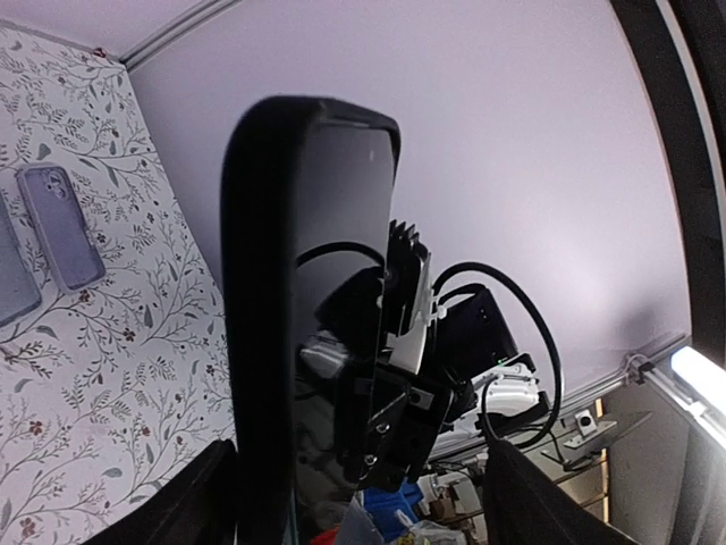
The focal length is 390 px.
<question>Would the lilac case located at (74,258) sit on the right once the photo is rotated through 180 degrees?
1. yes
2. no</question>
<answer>1</answer>
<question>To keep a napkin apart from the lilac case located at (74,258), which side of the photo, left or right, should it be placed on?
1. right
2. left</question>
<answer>1</answer>
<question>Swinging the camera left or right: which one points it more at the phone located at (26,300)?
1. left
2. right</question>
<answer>1</answer>
